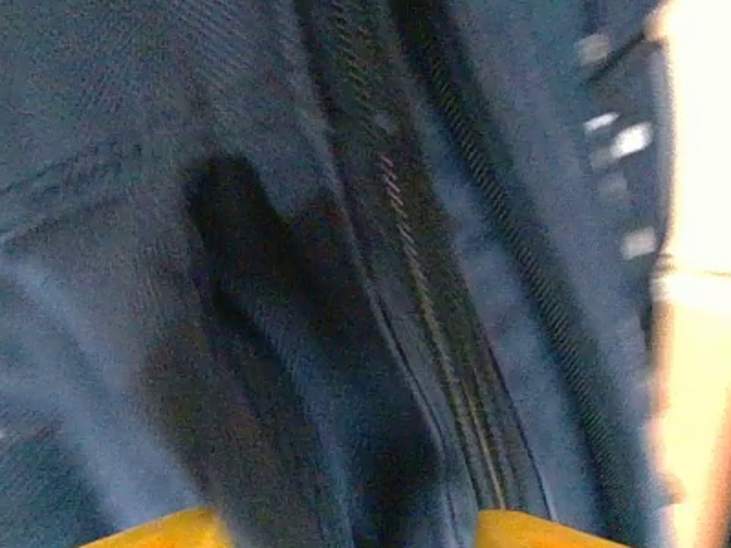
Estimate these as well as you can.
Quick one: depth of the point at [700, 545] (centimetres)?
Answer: 69.0 centimetres
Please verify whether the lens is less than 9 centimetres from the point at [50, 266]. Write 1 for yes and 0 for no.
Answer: 0
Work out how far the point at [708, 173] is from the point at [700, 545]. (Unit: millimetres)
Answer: 349 millimetres
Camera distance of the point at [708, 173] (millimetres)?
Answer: 655 millimetres
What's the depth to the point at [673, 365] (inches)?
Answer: 30.4 inches
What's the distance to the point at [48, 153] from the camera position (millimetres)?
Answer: 119 millimetres
